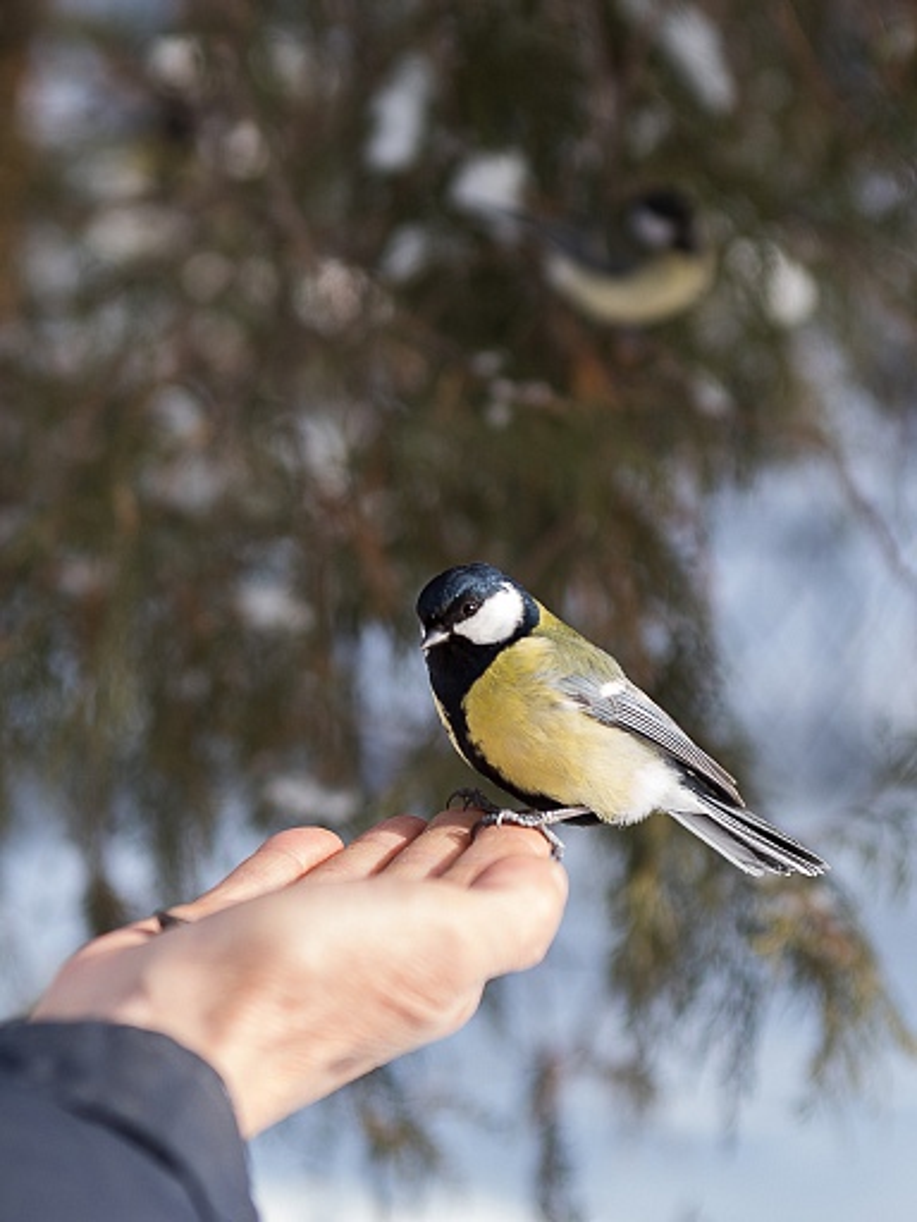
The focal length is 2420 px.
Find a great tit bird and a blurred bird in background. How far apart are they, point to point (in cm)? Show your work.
Great tit bird: pixel (571, 726), depth ≈ 76.1 cm
Blurred bird in background: pixel (626, 261), depth ≈ 105.6 cm
Gap in the image plane ≈ 19.3 cm
Depth gap = 105.6 − 76.1 = 29.5 cm
Distance = √(gap in the image plane² + depth gap²) = √(19.3² + 29.5²) = 35.3 cm
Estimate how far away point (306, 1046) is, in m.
0.627
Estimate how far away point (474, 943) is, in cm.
62.3
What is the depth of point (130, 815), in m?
1.126
